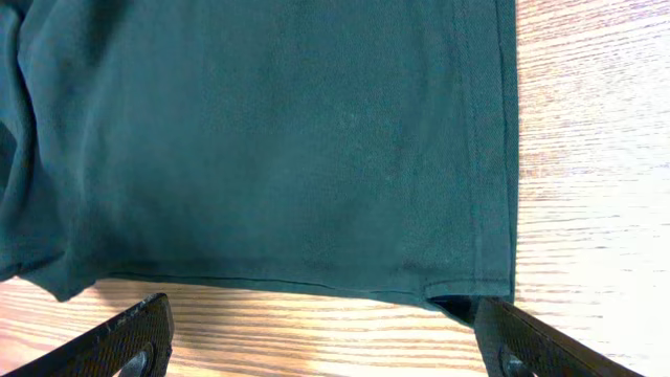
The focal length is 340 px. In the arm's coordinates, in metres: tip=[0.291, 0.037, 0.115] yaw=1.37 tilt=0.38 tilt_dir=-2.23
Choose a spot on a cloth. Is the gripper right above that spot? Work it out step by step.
Cloth: pixel (259, 145)
Going straight down, the gripper lands at: (401, 193)
Gap right in the picture ≈ -0.101 m
Gap up in the picture ≈ 0.024 m
Picture right, in the arm's axes = (cos(yaw), sin(yaw)) = (cos(1.37), sin(1.37)) = (0.199, 0.980)
Picture up, in the arm's axes = (-sin(yaw), cos(yaw)) = (-0.980, 0.199)
Move = gap right * picture right + gap up * picture up = -0.101 * (0.199, 0.980) + 0.024 * (-0.980, 0.199) = (-0.044, -0.094) m
Goal = tip + move = (0.291, 0.037) + (-0.044, -0.094) = (0.247, -0.057) m
Length of the move = sqrt((-0.044)^2 + (-0.094)^2) = 0.104 m
Lined up (within 0.02 m)? 0.104 >= 0.02, so no
